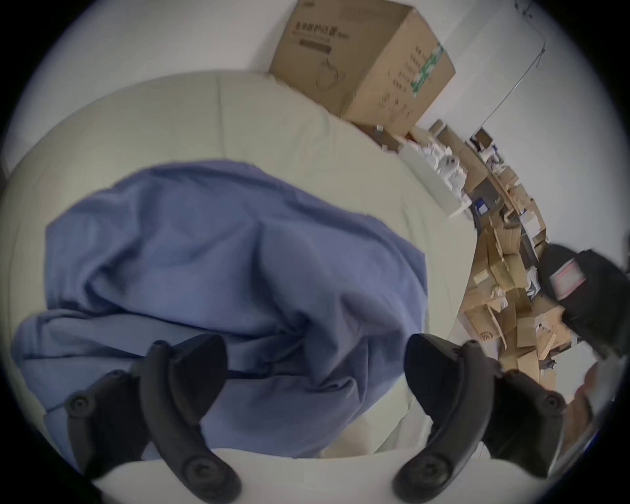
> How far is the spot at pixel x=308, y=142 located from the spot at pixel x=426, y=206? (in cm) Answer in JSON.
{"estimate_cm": 34.0}
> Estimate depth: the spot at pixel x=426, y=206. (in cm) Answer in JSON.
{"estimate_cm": 43.4}
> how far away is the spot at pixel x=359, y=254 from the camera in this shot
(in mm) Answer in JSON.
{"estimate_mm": 215}
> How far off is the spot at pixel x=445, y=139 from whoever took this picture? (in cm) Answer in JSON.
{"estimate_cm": 104.1}
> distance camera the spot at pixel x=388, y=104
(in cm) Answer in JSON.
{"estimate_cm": 52.8}
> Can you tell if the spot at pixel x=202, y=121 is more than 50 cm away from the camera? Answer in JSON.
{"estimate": false}
